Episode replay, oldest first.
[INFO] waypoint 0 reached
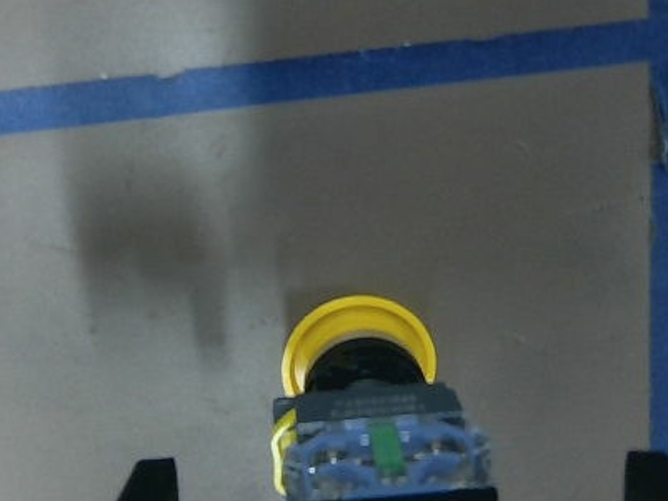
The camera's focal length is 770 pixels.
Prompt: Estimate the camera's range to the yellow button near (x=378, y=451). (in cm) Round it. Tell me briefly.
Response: The camera is 14 cm from the yellow button near (x=378, y=451).

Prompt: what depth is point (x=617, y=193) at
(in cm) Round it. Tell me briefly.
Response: About 19 cm.

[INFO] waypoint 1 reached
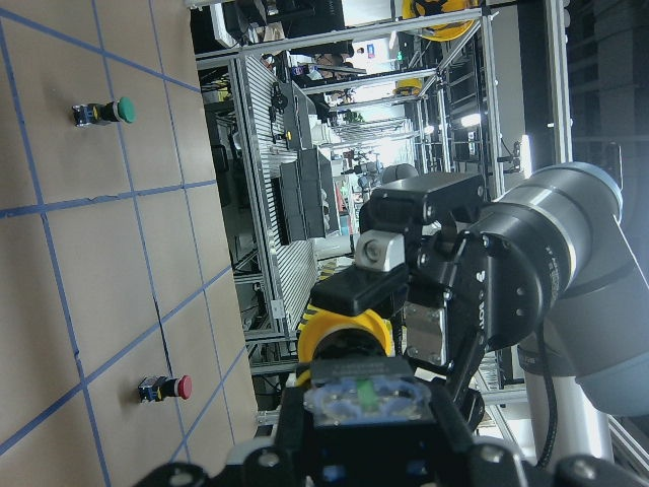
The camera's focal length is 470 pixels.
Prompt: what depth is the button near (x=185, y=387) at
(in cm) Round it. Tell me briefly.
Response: 80 cm or so.

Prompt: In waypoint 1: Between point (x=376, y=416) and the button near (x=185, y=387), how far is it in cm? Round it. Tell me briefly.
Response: Best guess: 76 cm.

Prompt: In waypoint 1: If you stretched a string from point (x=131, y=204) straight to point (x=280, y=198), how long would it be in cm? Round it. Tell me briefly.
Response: 130 cm

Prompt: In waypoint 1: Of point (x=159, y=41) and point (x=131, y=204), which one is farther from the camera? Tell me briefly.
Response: Point (x=159, y=41) is deeper.

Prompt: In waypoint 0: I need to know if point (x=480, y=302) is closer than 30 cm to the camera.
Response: Yes

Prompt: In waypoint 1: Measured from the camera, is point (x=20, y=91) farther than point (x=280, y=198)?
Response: No

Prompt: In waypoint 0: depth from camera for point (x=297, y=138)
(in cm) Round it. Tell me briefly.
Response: 18 cm.

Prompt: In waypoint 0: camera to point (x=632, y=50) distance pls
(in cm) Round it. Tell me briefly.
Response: Maybe 18 cm.

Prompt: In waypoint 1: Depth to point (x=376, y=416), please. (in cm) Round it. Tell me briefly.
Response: Estimated at 12 cm.

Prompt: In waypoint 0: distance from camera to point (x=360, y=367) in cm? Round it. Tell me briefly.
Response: Maybe 18 cm.

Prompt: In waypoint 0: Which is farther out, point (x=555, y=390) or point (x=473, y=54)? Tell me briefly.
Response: Point (x=555, y=390) is further.

